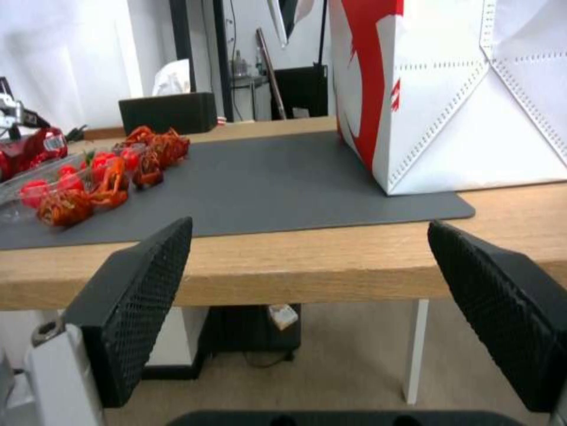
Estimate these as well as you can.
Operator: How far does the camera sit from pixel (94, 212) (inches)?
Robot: approx. 13 in
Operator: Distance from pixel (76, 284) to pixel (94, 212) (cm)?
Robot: approx. 13 cm
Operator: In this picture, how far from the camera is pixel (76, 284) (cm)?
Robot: approx. 22 cm
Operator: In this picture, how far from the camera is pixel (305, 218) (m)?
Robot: approx. 0.27 m
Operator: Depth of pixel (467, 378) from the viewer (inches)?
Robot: approx. 43 in
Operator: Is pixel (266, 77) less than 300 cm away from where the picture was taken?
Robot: yes
